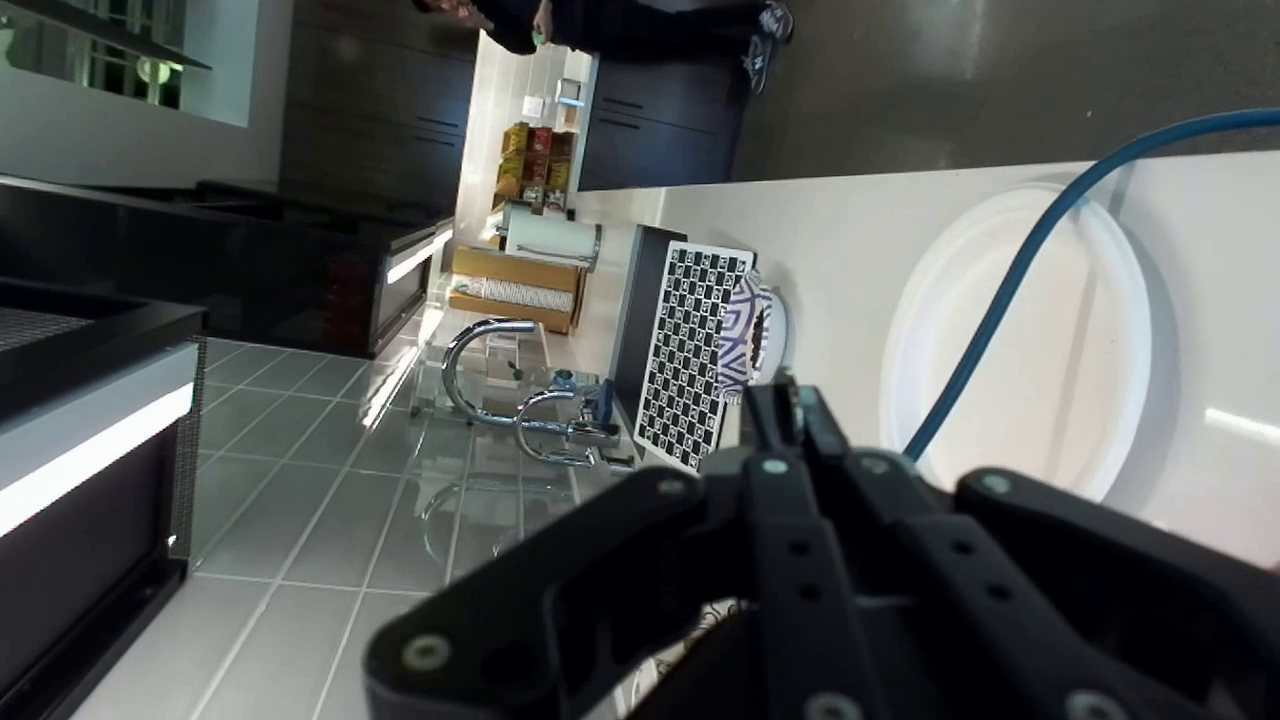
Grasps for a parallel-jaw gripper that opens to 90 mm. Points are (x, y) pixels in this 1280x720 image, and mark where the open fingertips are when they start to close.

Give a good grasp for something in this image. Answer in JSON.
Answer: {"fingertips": [[1010, 315], [1053, 307]]}

